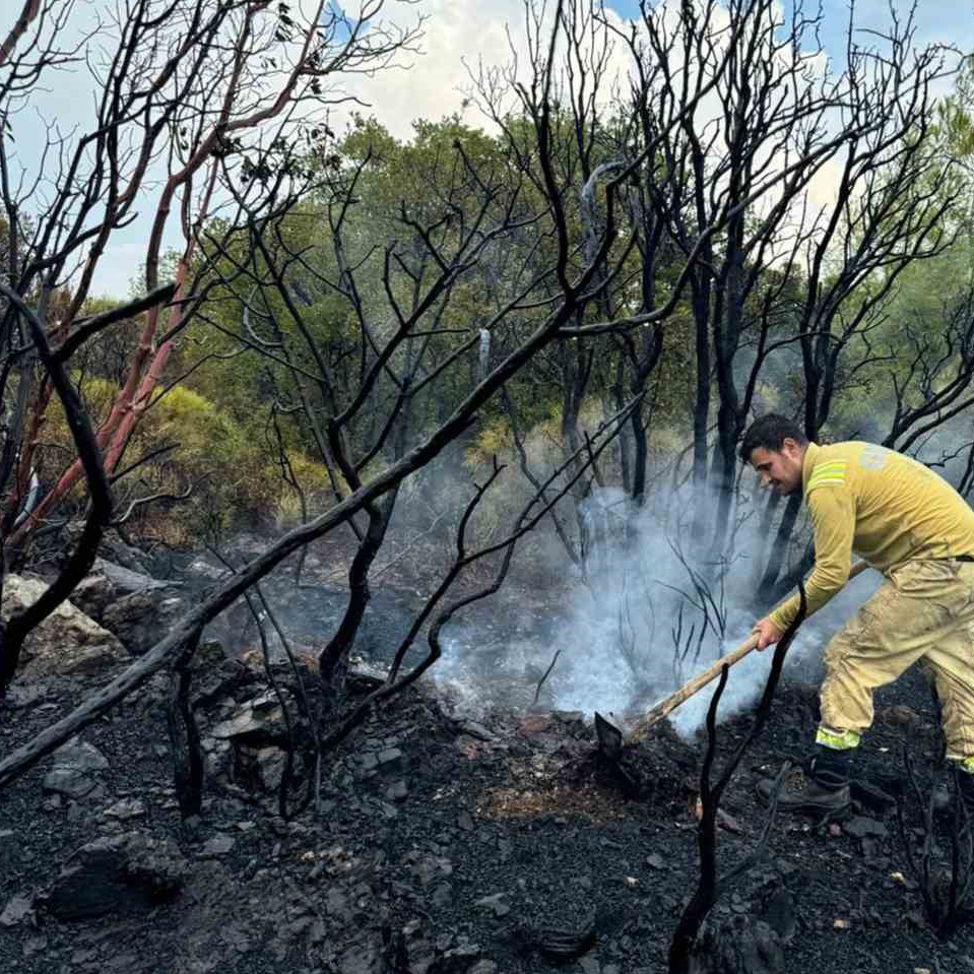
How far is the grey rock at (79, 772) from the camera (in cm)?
316.0
